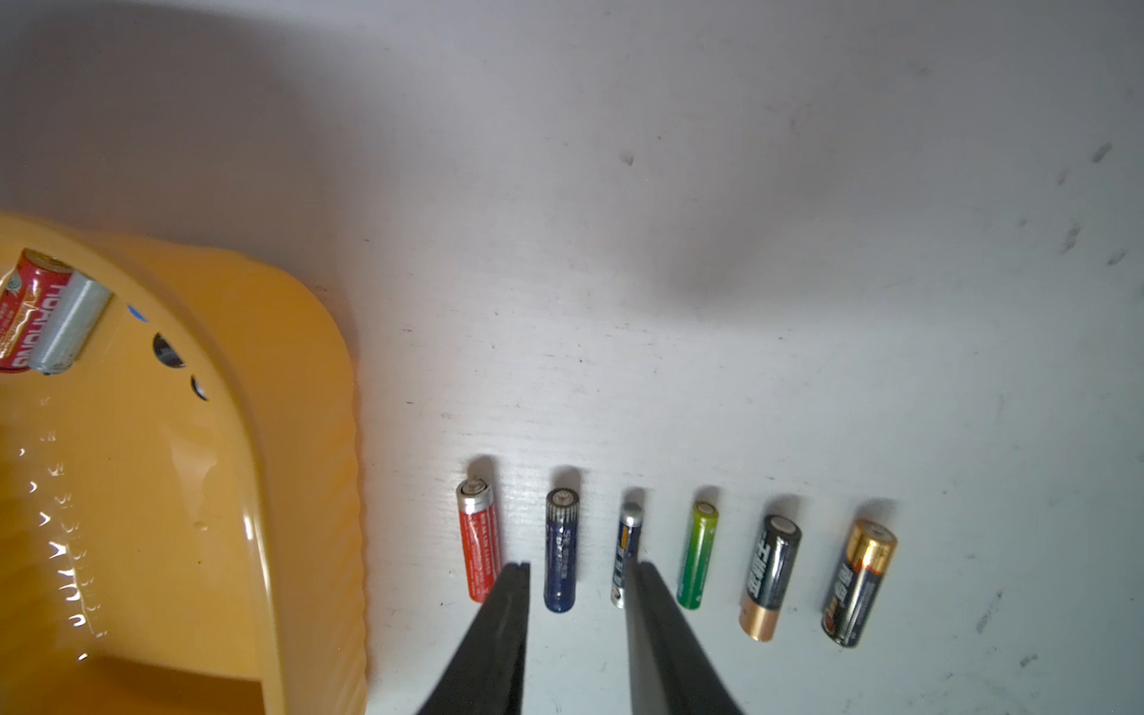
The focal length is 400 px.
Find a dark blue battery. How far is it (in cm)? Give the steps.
Position in the image: (561, 543)
Edge pixels: (558, 613), (563, 487)
Apparent size = √((563 - 558)² + (613 - 487)²) = 126 px
Physical size ≈ 5.1 cm
Depth = focal length × physical size / apparent size = 400 × 5.1 / 126 = 16.2 cm
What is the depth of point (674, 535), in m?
0.167
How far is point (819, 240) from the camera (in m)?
0.137
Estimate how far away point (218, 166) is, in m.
0.136
